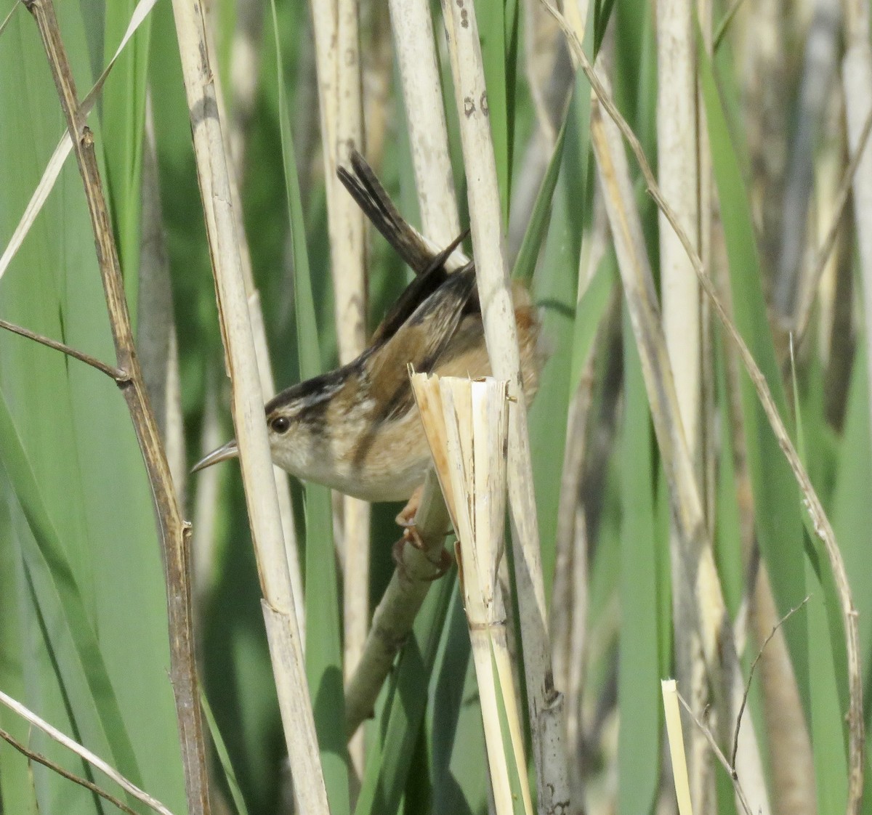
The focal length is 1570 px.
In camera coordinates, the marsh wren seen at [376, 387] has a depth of 18.2 inches.
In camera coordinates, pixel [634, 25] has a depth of 14.3 inches.
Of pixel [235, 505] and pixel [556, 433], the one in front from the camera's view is pixel [556, 433].
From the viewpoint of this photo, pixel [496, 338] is 12.9 inches away.
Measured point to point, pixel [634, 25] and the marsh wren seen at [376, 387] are 5.7 inches apart.
